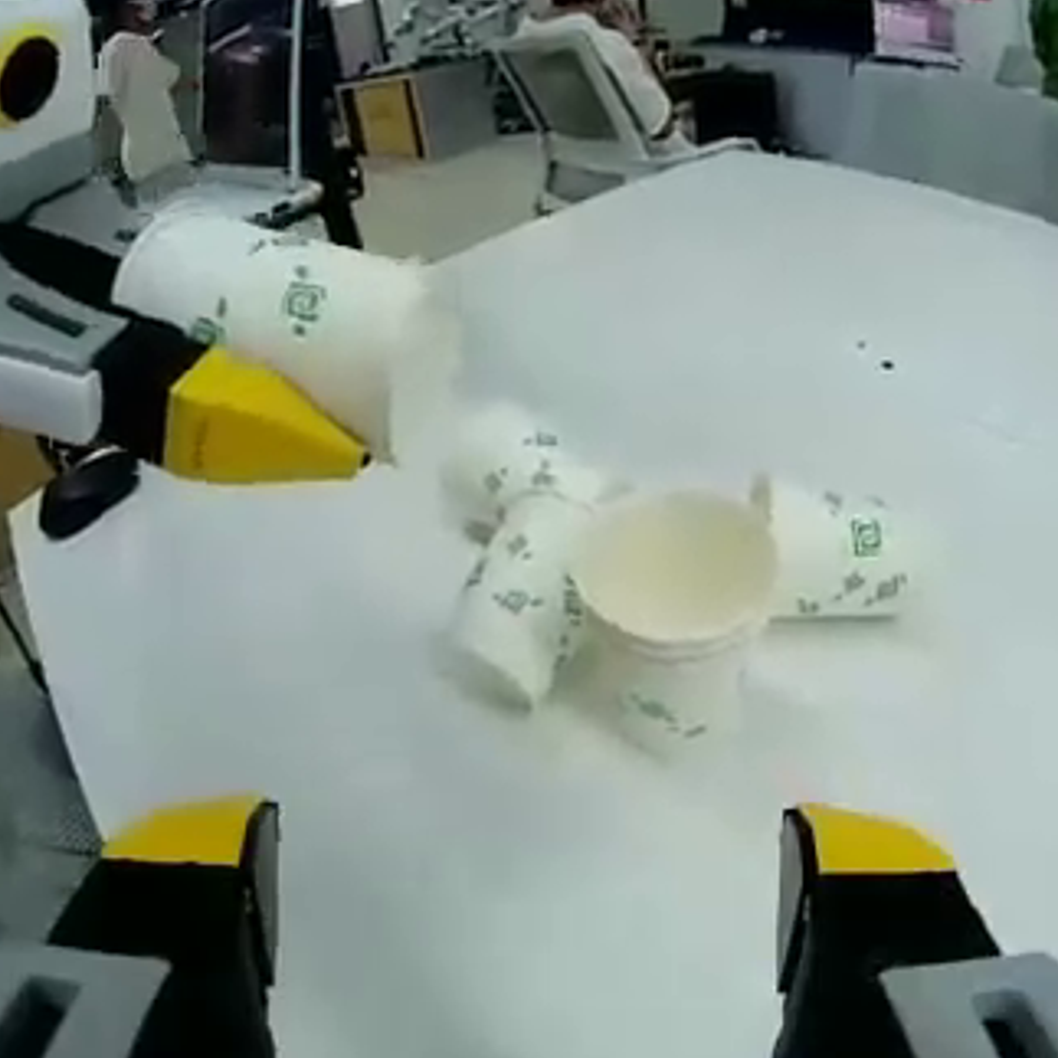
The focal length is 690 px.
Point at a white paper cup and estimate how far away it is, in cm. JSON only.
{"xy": [676, 568], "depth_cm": 24.6}
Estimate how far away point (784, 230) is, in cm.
75.4
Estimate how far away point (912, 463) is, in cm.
40.0
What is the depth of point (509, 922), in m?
0.23
